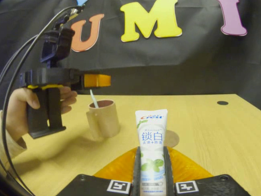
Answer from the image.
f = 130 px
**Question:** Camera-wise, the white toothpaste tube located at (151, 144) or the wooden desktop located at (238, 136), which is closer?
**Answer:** the white toothpaste tube

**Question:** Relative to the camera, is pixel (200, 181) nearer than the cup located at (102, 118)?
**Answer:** yes

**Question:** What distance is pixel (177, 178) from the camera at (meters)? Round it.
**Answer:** 0.08 meters

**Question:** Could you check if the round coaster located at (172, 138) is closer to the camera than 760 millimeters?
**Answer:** yes

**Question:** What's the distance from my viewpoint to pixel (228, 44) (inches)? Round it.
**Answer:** 17 inches

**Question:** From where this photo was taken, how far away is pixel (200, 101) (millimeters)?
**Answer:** 530 millimeters

